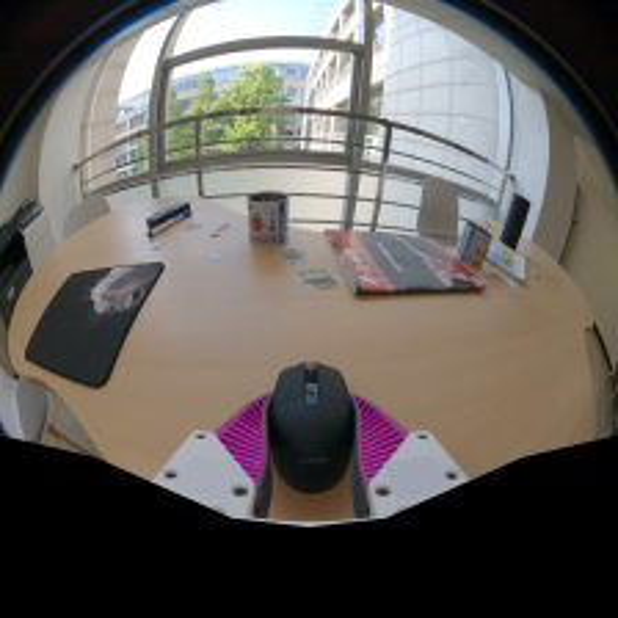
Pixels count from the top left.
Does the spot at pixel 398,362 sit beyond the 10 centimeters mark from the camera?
Yes.

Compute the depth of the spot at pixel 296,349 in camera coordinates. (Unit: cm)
It's about 25.0 centimeters away.

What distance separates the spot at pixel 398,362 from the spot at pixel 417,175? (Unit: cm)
About 186.4 centimeters, straight-line.

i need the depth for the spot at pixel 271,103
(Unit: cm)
It's about 115.0 centimeters away.

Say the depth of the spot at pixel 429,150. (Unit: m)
I'd estimate 1.392 meters.

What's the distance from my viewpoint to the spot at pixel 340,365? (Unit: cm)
About 23.8 centimeters from the camera.

